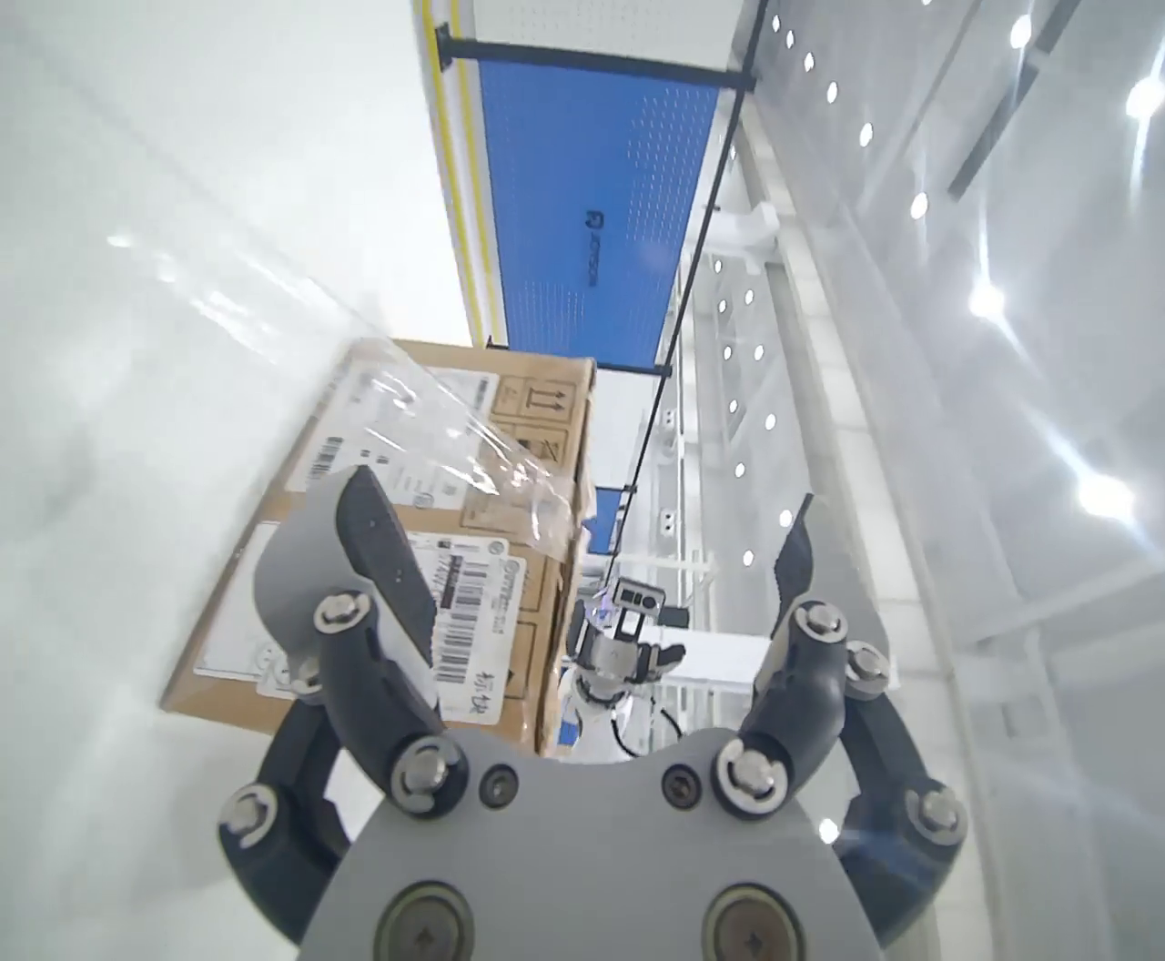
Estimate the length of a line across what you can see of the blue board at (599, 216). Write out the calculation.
True size: about 91.3 cm
Endpoints: (493, 203), (685, 227)
Size in the image = sqrt((685 - 493)^2 + (227 - 203)^2) = 193 px
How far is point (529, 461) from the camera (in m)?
0.248
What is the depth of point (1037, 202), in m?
4.500
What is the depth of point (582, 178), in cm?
188.4
